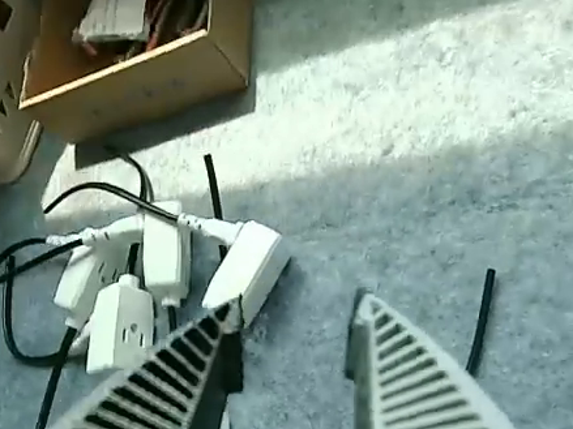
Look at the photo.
Who is nearer to the camera, the long white block seen at (251, 264) or the short black stub seen at (479, 324)?

the short black stub

Camera distance of pixel (533, 192) (inches)?

10.2 inches

Please estimate how far pixel (155, 360) lies from the white plug seen at (165, 258). I need it in inches.

8.2 inches

If you measured from the camera, would pixel (155, 360) or pixel (496, 22) be closer?

pixel (155, 360)

